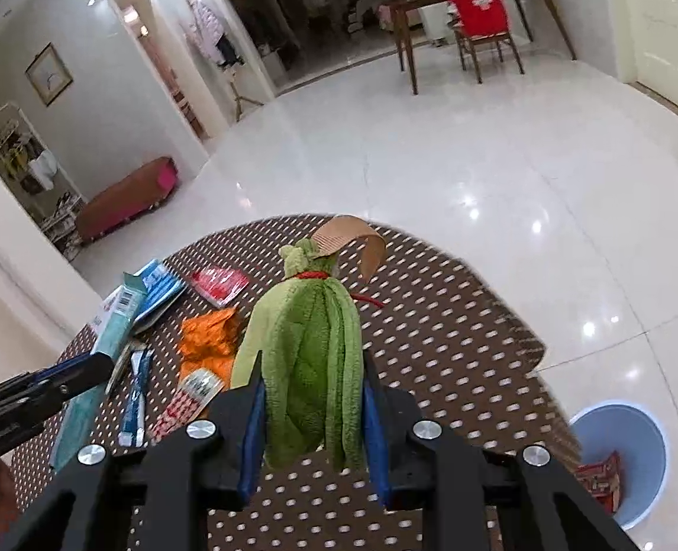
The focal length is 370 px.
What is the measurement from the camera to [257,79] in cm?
379.8

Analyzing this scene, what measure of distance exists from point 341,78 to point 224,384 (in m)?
3.984

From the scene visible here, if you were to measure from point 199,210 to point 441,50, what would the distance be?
9.407 feet

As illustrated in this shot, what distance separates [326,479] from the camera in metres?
0.184

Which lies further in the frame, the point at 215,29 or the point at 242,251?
the point at 215,29

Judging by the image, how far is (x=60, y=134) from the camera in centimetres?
250.8

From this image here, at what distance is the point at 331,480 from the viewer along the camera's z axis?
0.182 meters

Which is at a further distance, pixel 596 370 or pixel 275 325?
pixel 596 370

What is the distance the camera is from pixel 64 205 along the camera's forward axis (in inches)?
111.55

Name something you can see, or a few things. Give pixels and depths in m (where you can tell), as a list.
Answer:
- green plush pouch [307, 367]: 0.115 m
- pale blue bin [626, 461]

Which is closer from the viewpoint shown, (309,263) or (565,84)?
(309,263)

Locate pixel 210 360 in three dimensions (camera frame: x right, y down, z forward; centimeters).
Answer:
(-10.3, 6.9, 27.9)

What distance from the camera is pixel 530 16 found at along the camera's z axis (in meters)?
2.347

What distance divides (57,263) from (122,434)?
1730 mm

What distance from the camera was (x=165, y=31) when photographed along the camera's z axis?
2940 millimetres

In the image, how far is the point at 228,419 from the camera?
8.8 centimetres

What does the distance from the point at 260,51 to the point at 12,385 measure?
4.972 metres

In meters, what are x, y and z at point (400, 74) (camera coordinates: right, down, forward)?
(0.590, -1.826, 2.957)
